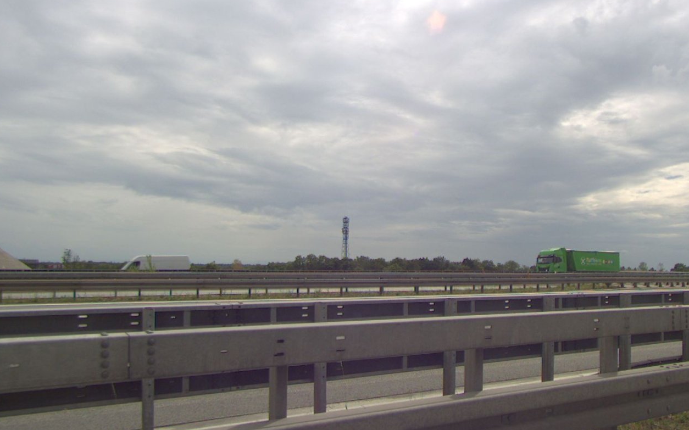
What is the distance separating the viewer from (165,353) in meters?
8.28

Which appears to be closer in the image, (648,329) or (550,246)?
(648,329)

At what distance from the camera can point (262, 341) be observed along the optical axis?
31.1 ft

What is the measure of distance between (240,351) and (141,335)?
4999mm

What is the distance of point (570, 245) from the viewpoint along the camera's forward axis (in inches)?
2549

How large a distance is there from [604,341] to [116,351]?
7180 millimetres

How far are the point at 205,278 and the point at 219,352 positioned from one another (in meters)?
12.3

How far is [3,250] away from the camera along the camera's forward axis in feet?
239

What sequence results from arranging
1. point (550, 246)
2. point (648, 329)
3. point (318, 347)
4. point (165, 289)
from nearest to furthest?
point (648, 329) < point (318, 347) < point (165, 289) < point (550, 246)

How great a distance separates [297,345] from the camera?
9076 mm

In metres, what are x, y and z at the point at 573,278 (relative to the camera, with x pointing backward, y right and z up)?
(-30.14, 13.13, -3.49)

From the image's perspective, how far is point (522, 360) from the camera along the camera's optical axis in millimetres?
7856

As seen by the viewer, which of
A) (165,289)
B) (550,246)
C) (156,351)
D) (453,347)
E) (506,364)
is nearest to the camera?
(453,347)

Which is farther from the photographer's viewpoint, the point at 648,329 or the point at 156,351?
the point at 156,351

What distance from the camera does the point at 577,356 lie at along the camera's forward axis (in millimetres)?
8231

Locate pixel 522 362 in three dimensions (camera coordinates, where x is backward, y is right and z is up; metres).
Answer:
(-7.78, 2.65, -2.11)

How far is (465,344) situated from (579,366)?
5422 millimetres

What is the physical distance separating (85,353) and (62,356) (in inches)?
11.8

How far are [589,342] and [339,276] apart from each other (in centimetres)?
1894

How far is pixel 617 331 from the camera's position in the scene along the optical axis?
382 cm

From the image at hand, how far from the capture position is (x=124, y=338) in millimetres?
3700

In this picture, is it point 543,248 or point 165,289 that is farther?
point 543,248

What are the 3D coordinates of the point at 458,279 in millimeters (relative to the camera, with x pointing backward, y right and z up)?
(-25856, 5548, -3034)
